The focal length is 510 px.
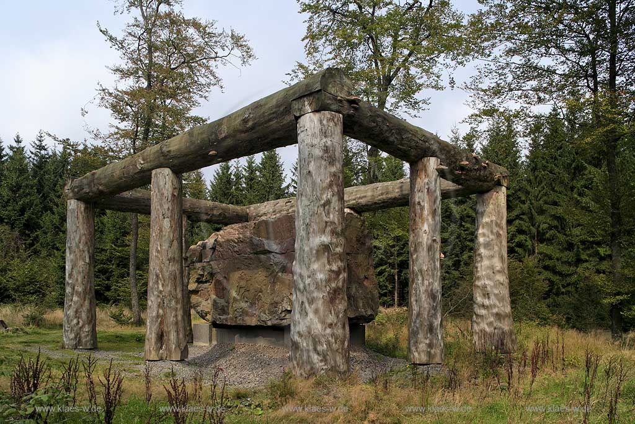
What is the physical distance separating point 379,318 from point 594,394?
934cm

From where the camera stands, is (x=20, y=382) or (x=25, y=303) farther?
(x=25, y=303)

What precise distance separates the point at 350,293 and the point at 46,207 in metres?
29.5

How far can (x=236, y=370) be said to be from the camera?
7.82m

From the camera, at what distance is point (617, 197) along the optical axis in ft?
40.1

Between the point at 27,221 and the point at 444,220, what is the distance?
965 inches

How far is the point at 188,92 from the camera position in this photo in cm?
1722

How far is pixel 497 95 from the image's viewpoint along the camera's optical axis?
47.1 feet

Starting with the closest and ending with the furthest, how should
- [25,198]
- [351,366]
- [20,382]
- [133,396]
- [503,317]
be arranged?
1. [20,382]
2. [133,396]
3. [351,366]
4. [503,317]
5. [25,198]

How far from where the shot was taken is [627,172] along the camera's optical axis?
1391 centimetres

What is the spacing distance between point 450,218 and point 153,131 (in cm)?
1490

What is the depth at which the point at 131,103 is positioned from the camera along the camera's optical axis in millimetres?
16531

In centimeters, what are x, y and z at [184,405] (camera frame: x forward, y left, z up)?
(378, 98, -143)

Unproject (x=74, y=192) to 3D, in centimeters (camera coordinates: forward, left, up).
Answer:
(1010, 478, 38)

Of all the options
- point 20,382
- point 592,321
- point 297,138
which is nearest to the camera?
point 20,382

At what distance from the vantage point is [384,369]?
7.45m

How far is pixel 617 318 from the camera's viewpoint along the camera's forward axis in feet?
41.0

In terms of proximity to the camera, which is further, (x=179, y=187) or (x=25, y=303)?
(x=25, y=303)

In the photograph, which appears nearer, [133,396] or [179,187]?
[133,396]

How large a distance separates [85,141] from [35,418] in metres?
14.3

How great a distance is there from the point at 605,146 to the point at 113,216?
854 inches

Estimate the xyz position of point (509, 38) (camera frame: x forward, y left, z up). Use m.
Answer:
(13.80, -5.16, 4.65)

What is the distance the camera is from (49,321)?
14.6 m
